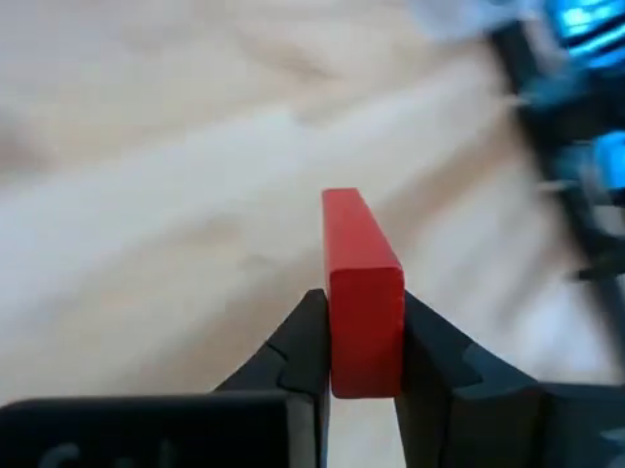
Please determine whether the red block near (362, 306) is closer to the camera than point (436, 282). Yes
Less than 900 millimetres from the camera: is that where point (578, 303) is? Yes
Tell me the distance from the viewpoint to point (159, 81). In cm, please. 22.4 centimetres
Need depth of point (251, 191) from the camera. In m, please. 0.246 metres
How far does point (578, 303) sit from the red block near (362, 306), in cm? 51.8 centimetres
